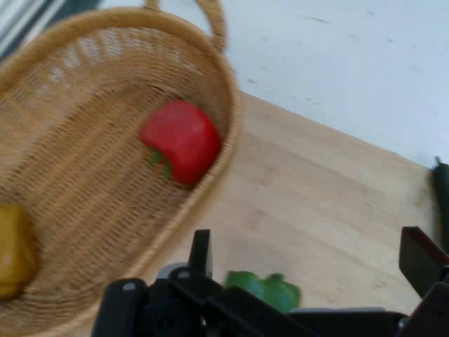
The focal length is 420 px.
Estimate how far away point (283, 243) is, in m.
0.392
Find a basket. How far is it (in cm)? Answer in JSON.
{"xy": [224, 105], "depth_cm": 41.6}
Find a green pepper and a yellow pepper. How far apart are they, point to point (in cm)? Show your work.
Green pepper: at (266, 289), depth ≈ 33.2 cm
Yellow pepper: at (14, 248), depth ≈ 38.6 cm
Difference across the image ≈ 22.3 cm
Depth difference = 38.6 − 33.2 = 5.4 cm
Distance = √(difference across the image² + depth difference²) = √(22.3² + 5.4²) = 22.9 cm
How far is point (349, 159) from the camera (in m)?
0.418
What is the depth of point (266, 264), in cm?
38.6
